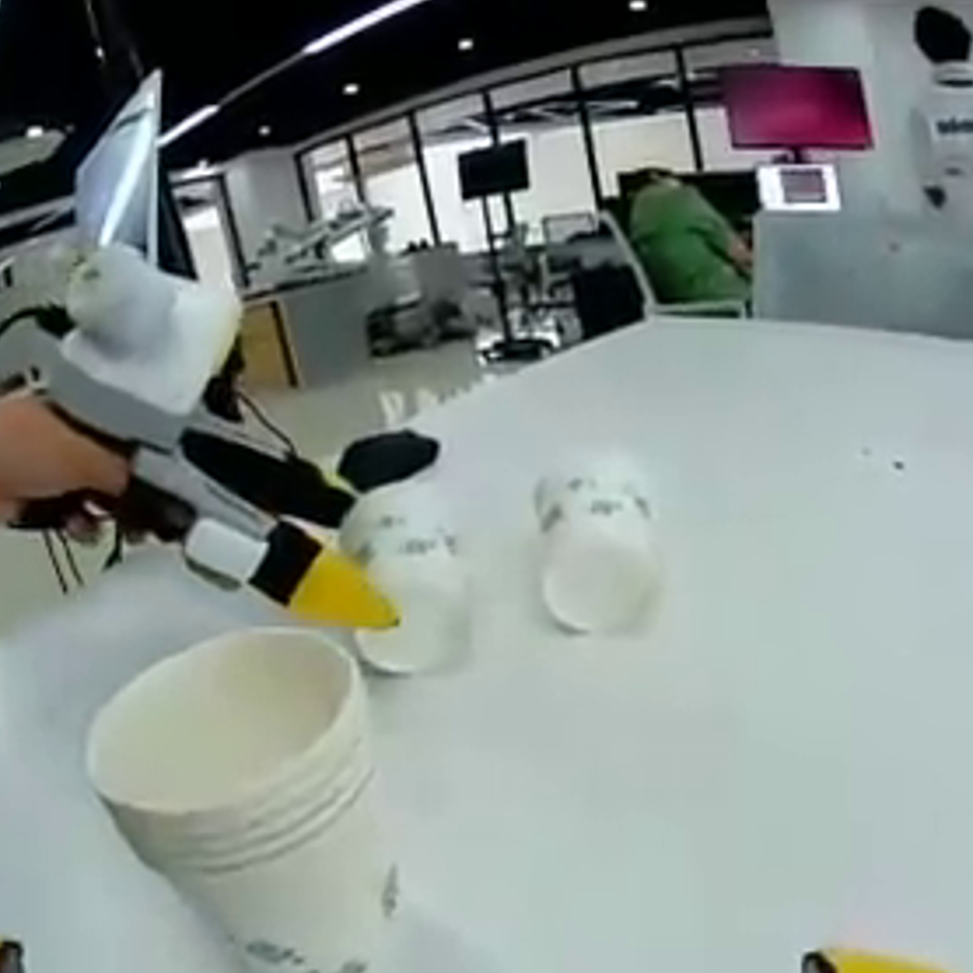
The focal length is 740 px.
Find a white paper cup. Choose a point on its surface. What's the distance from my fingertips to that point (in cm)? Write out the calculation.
Where the fingertips would meet: pixel (466, 900), depth ≈ 12.8 cm
White paper cup: pixel (397, 533), depth ≈ 36.7 cm
Ahead = object depth − fingertip depth = 36.7 − 12.8 = 23.9 cm
Right of the fingertips ≈ -1.5 cm
Down from the fingertips ≈ -8.9 cm
Distance = √(ahead² + right² + down²) = √(23.9² + (-1.5)² + (-8.9)²) = 25.5 cm
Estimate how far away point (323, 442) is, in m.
3.49
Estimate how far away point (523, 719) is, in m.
0.32
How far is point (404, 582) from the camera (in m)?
0.35
